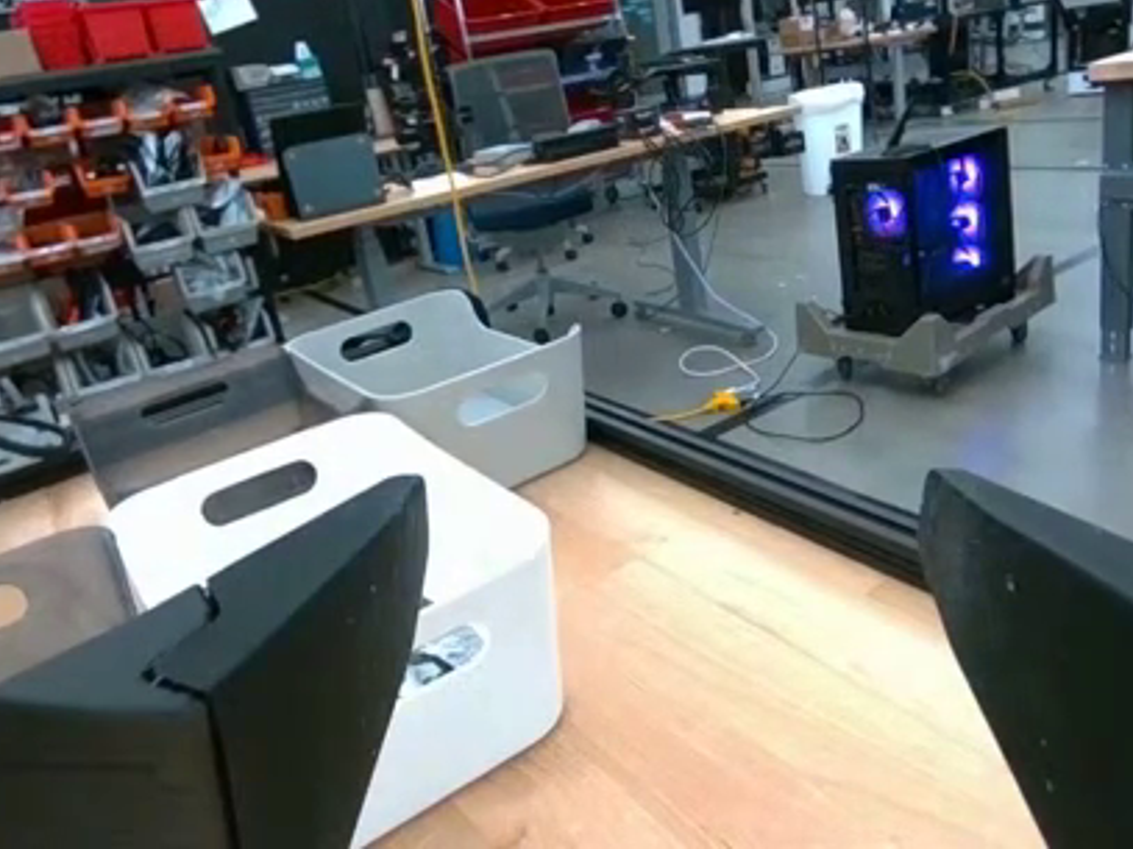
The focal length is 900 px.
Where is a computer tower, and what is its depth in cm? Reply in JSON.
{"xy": [922, 196], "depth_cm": 246.3}
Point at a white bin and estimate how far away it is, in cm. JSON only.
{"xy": [482, 388], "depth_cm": 52.0}
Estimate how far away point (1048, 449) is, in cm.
202.6
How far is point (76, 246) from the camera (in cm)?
196.0
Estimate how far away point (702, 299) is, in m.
3.14
